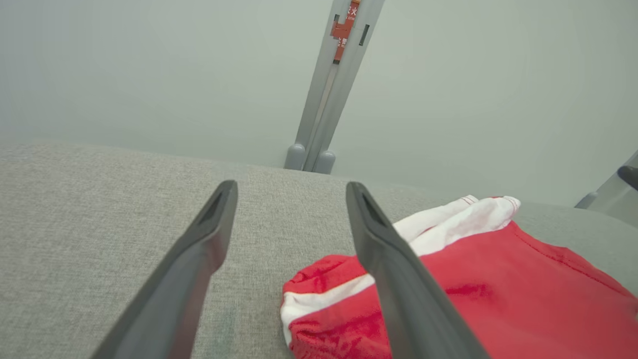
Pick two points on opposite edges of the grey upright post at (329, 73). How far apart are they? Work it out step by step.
Real span ≈ 8.0 cm
Edge pixels: (314, 69), (354, 81)
Span in the image = √((354 - 314)² + (81 - 69)²) = 42 px
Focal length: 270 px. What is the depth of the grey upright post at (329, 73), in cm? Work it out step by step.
Distance = focal length × real span / span in the image = 270 × 8.0 / 42 = 51.4 cm
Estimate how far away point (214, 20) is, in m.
0.446
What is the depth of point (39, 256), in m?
0.155
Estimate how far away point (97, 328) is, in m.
0.132
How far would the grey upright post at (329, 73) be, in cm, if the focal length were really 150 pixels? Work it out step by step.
Distance = focal length × real span / span in the image = 150 × 8.0 / 42 = 28.6 cm
